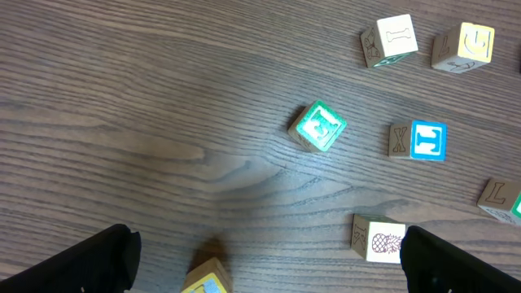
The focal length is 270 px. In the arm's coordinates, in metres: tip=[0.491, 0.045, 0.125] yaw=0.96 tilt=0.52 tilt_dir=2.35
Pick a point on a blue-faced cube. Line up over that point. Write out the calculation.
Blue-faced cube: pixel (423, 140)
Going straight down, the gripper lands at: (243, 196)
Gap right in the image ≈ 0.141 m
Gap up in the image ≈ 0.049 m
Image right, in the arm's axes = (cos(yaw), sin(yaw)) = (cos(0.96), sin(0.96)) = (0.574, 0.819)
Image up, in the arm's axes = (-sin(yaw), cos(yaw)) = (-0.819, 0.574)
Move = gap right * image right + gap up * image up = 0.141 * (0.574, 0.819) + 0.049 * (-0.819, 0.574) = (0.041, 0.144) m
Target = tip + move = (0.491, 0.045) + (0.041, 0.144) = (0.532, 0.189) m
Distance to move = sqrt(0.041^2 + 0.144^2) = 0.150 m
Already lined up (within 0.02 m)? 0.150 >= 0.02, so no
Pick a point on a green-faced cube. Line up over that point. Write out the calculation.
Green-faced cube: pixel (319, 127)
Going straight down, the gripper lands at: (243, 196)
Gap right in the image ≈ 0.056 m
Gap up in the image ≈ 0.056 m
Image right, in the arm's axes = (cos(yaw), sin(yaw)) = (cos(0.96), sin(0.96)) = (0.574, 0.819)
Image up, in the arm's axes = (-sin(yaw), cos(yaw)) = (-0.819, 0.574)
Move = gap right * image right + gap up * image up = 0.056 * (0.574, 0.819) + 0.056 * (-0.819, 0.574) = (-0.014, 0.078) m
Target = tip + move = (0.491, 0.045) + (-0.014, 0.078) = (0.477, 0.123) m
Distance to move = sqrt((-0.014)^2 + 0.078^2) = 0.079 m
Already lined up (within 0.02 m)? 0.079 >= 0.02, so no
